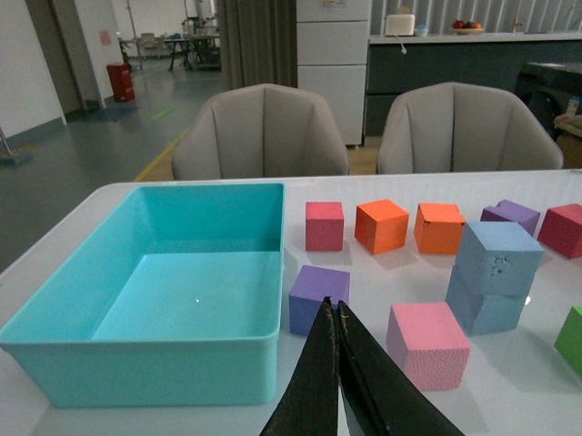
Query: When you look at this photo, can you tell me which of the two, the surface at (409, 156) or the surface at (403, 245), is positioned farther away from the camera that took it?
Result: The surface at (409, 156)
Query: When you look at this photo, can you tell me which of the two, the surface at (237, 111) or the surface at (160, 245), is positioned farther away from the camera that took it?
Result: The surface at (237, 111)
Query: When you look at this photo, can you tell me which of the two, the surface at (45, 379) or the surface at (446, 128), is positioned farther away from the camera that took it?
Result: The surface at (446, 128)
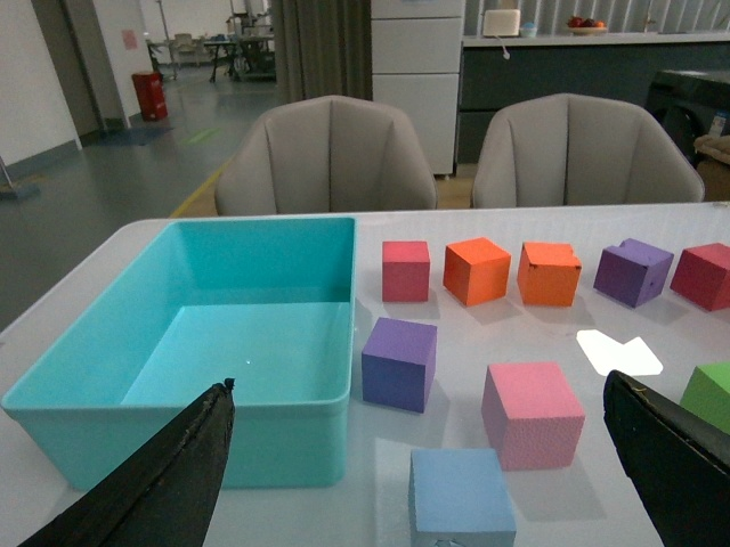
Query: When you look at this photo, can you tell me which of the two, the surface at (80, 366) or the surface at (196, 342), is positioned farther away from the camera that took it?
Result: The surface at (196, 342)
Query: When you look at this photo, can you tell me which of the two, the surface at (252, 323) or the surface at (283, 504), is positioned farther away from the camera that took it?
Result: The surface at (252, 323)
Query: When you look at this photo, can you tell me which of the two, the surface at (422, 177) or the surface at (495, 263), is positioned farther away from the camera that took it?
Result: The surface at (422, 177)
